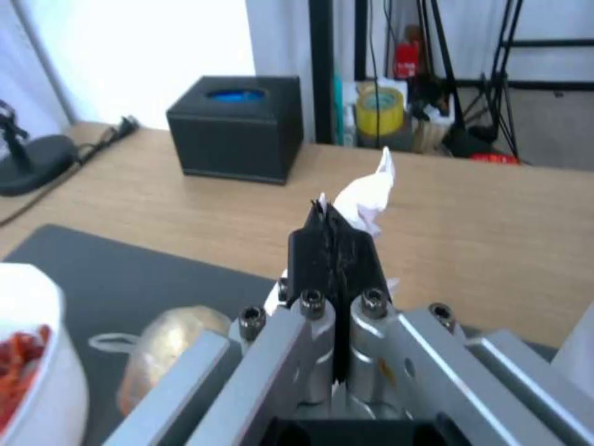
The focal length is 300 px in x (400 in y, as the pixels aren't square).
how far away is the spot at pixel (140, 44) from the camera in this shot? 59.9 cm
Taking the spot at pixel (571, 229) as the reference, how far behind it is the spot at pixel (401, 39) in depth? 203.6 cm
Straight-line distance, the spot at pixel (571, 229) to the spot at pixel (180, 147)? 59.3 cm
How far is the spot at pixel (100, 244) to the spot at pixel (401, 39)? 254.9 cm
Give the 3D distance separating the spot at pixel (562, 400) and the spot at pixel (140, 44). 71.8 cm
